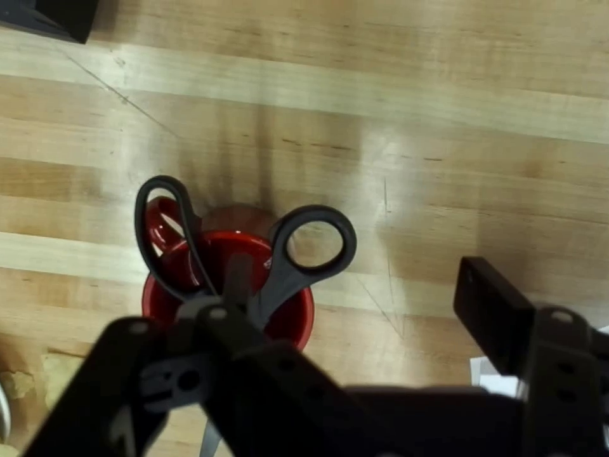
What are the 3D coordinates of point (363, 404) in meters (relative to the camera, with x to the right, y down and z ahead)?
(0.011, 0.033, 0.088)

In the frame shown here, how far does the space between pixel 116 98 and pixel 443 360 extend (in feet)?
0.95

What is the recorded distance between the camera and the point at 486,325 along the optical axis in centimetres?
15.0

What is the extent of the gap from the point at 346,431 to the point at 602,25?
0.31 m

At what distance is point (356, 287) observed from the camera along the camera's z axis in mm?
328

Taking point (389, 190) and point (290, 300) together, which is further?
point (389, 190)

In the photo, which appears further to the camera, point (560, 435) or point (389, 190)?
point (389, 190)

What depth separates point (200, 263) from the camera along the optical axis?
22.2 cm

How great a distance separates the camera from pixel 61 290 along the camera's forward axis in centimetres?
32.1

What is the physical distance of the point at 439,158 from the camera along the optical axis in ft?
1.00

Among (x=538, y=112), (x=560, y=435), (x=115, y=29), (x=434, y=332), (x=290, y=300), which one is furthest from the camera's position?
(x=434, y=332)

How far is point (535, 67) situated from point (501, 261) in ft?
0.41

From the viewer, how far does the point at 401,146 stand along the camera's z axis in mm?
302

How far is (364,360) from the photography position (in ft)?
1.13

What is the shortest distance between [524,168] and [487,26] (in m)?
0.09

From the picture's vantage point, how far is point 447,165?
307 mm

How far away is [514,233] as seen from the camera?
0.32 m

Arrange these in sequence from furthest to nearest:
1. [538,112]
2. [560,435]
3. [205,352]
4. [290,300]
[538,112] → [290,300] → [205,352] → [560,435]

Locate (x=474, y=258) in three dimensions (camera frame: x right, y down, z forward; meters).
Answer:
(0.056, 0.010, 0.159)

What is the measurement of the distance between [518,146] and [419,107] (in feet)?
0.23

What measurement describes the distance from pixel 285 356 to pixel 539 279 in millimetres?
289

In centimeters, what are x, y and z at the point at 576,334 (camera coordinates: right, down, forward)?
(6.5, 2.6, 11.6)

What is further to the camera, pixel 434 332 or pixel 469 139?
pixel 434 332
